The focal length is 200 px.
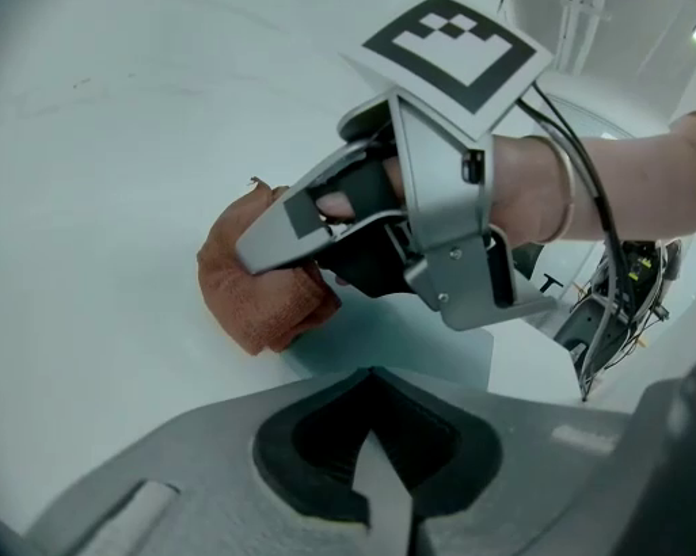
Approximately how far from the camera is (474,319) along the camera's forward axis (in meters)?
0.102

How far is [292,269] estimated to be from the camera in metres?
0.124

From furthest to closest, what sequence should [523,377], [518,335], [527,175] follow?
[518,335] > [523,377] > [527,175]

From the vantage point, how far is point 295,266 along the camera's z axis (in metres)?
0.125

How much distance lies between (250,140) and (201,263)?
294mm

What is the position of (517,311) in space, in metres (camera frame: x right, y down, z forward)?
(0.098, 0.021, 0.095)

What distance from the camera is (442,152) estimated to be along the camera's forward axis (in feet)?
0.218

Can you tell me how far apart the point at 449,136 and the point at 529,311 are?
0.107m

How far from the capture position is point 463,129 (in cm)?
5.9

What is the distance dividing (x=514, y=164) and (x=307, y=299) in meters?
0.143

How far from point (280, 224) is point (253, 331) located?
0.073m

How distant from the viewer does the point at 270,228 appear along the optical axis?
11.6 centimetres

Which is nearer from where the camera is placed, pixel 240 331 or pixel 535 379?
pixel 240 331

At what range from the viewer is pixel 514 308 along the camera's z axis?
9.5cm

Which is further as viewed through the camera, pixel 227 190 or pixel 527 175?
pixel 227 190

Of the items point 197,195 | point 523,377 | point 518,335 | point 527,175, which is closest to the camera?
point 527,175

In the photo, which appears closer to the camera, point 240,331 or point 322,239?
point 322,239

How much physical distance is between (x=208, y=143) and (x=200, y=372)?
0.344 m

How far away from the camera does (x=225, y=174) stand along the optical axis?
1.039ft

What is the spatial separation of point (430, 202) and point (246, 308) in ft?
0.414

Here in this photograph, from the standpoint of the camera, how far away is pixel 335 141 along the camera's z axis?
434 mm

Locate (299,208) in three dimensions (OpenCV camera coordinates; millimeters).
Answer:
(-27, -37, 107)

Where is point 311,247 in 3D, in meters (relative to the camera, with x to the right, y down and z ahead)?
(-0.020, -0.017, 0.111)
